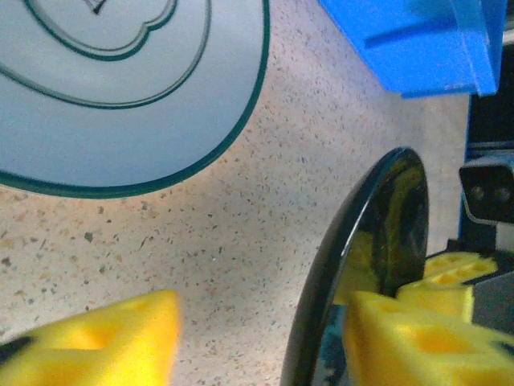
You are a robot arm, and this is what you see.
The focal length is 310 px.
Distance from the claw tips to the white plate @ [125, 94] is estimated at 4.2 in.
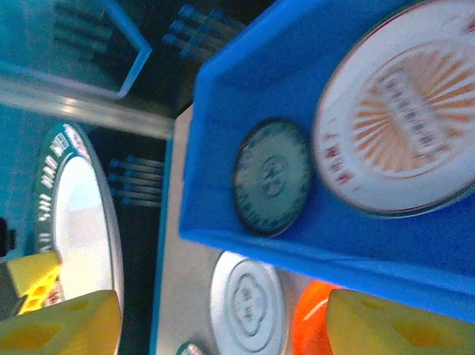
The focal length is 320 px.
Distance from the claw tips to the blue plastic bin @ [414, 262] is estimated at 8.4 in.
